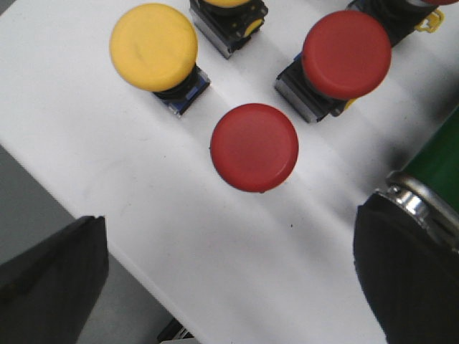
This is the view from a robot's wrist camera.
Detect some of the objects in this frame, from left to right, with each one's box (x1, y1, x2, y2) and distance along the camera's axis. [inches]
yellow round cap: [110, 3, 197, 92]; 6.0 in
red round cap: [210, 104, 298, 192]; 5.9 in
red round cap: [302, 10, 392, 100]; 6.0 in
green cylinder: [404, 107, 459, 214]; 6.2 in

